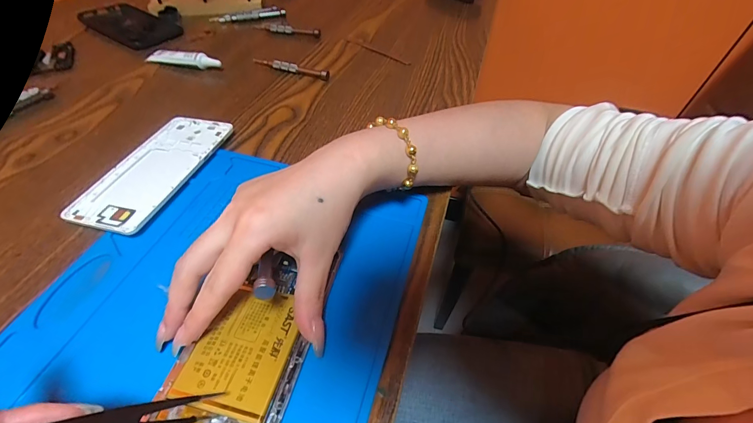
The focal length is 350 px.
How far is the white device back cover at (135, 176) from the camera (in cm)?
31.8
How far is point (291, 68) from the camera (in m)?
0.441
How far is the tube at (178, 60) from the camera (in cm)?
44.6
